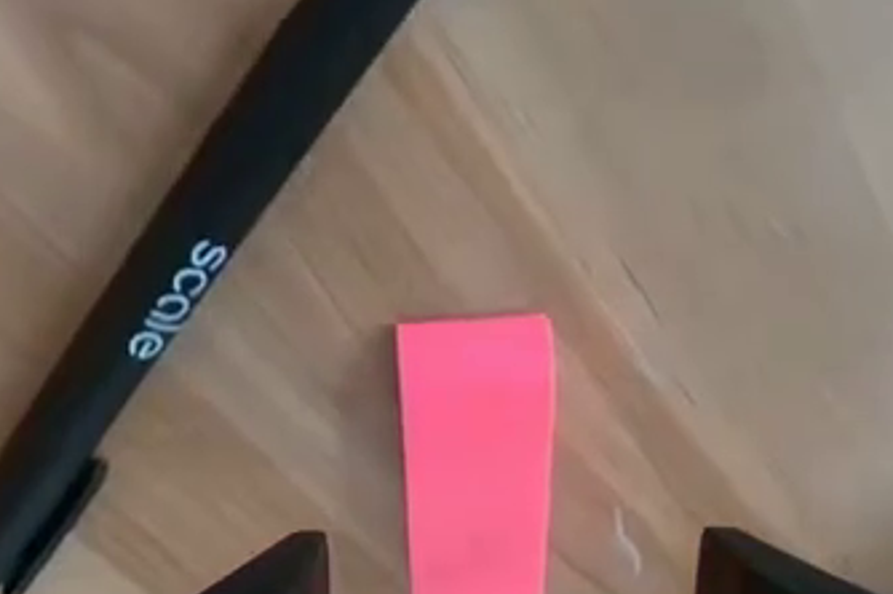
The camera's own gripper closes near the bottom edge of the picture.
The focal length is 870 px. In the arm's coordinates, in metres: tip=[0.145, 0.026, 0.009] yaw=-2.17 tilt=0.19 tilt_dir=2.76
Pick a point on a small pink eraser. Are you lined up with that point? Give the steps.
Small pink eraser: pixel (474, 362)
Where the gripper would land: (506, 469)
Error right in the picture ≈ -0.005 m
Error up in the picture ≈ 0.016 m
Picture right, in the arm's axes = (cos(yaw), sin(yaw)) = (cos(-2.17), sin(-2.17)) = (-0.564, -0.826)
Picture up, in the arm's axes = (-sin(yaw), cos(yaw)) = (0.826, -0.564)
Move = error right * picture right + error up * picture up = -0.005 * (-0.564, -0.826) + 0.016 * (0.826, -0.564) = (0.016, -0.005) m
Target = tip + move = (0.145, 0.026) + (0.016, -0.005) = (0.161, 0.021) m
Length of the move = sqrt(0.016^2 + (-0.005)^2) = 0.017 m
Lined up (within 0.02 m)? 0.017 < 0.02, so yes
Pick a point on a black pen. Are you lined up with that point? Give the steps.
Black pen: pixel (172, 266)
Where the gripper would land: (506, 469)
Error right in the picture ≈ -0.041 m
Error up in the picture ≈ 0.035 m
Picture right, in the arm's axes = (cos(yaw), sin(yaw)) = (cos(-2.17), sin(-2.17)) = (-0.564, -0.826)
Picture up, in the arm's axes = (-sin(yaw), cos(yaw)) = (0.826, -0.564)
Move = error right * picture right + error up * picture up = -0.041 * (-0.564, -0.826) + 0.035 * (0.826, -0.564) = (0.052, 0.014) m
Target = tip + move = (0.145, 0.026) + (0.052, 0.014) = (0.197, 0.040) m
Length of the move = sqrt(0.052^2 + 0.014^2) = 0.054 m
Lined up (within 0.02 m)? 0.054 >= 0.02, so no
